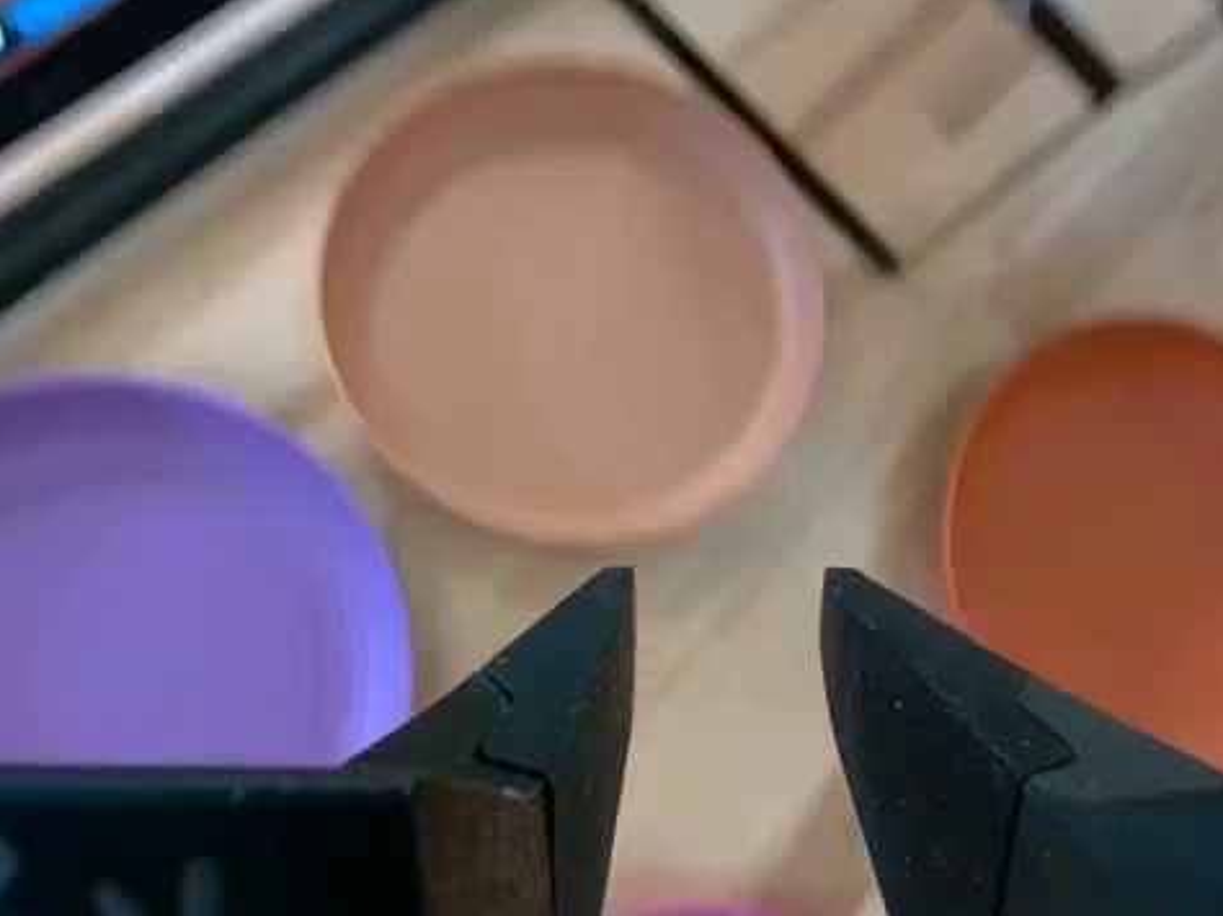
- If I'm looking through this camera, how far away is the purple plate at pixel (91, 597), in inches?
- About 11 in.
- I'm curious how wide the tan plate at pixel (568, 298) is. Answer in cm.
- About 19 cm.
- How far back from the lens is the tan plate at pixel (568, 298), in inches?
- About 13 in.
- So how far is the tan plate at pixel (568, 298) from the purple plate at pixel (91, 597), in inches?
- About 8 in.
